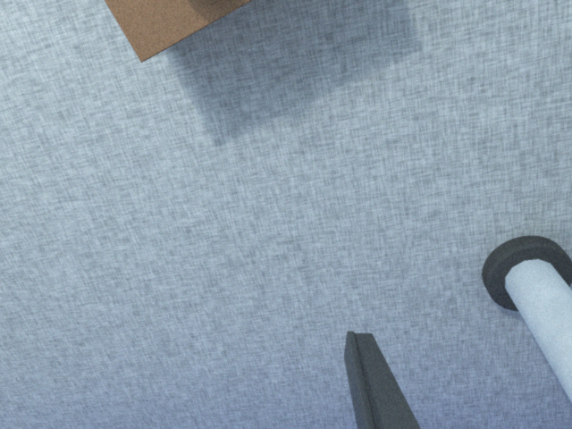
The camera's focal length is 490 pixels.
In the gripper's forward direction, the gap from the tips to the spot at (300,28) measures 41.6 centimetres.
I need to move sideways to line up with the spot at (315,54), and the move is 7.5 centimetres to the right.
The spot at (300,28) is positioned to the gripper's right.
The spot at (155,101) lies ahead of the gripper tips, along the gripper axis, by 42.4 centimetres.
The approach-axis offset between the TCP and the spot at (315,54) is 41.2 centimetres.
